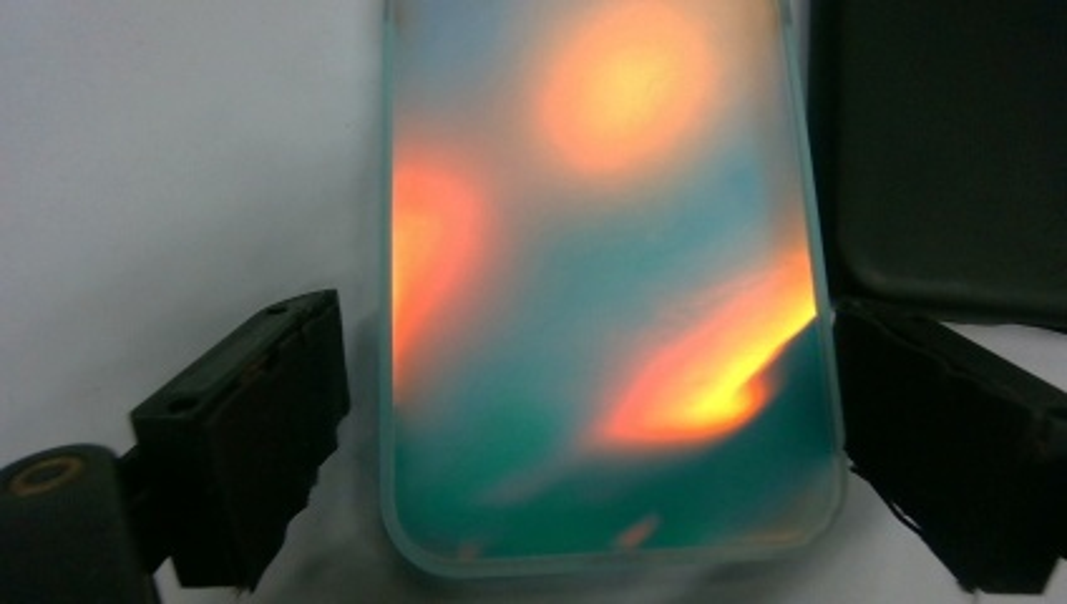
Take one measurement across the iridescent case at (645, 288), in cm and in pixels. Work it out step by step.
True span ≈ 6.7 cm
Edge pixels: (386, 288), (821, 288)
Span in the image = 821 - 386 = 435 px
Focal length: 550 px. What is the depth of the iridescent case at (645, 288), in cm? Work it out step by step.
Distance = focal length · true span / span in the image = 550 · 6.7 / 435 = 8.5 cm
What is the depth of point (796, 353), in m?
0.081
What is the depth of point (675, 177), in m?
0.086
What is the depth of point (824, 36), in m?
0.098
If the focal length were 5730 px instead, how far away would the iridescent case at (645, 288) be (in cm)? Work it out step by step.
Distance = focal length · true span / span in the image = 5730 · 6.7 / 435 = 88.3 cm
